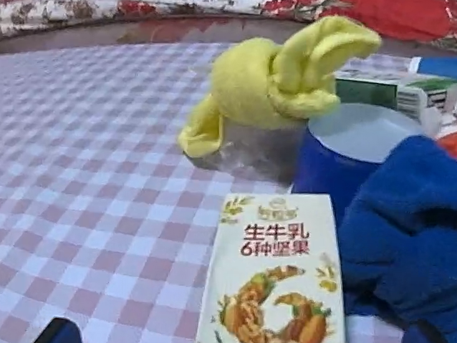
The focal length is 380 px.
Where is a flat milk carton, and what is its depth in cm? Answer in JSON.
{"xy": [271, 318], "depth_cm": 13.0}
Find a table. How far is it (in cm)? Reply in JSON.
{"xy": [0, 175], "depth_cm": 27.2}
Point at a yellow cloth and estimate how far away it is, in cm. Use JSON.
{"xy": [287, 82], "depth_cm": 19.0}
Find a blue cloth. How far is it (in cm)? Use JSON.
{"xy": [424, 237], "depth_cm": 13.4}
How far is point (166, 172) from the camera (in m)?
0.263
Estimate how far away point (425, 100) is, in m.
0.199
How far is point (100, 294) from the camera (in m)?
0.182
